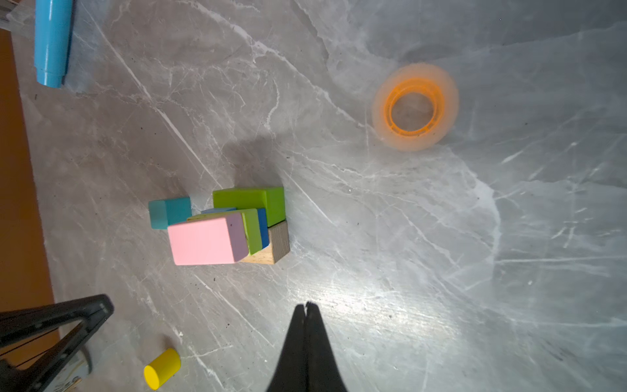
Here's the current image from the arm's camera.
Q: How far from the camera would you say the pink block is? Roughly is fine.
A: 15 cm.
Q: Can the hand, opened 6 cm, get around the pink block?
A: Yes.
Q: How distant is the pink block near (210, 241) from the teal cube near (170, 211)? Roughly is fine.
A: 12 cm.
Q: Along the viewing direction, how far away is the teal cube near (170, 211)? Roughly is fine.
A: 24 cm.
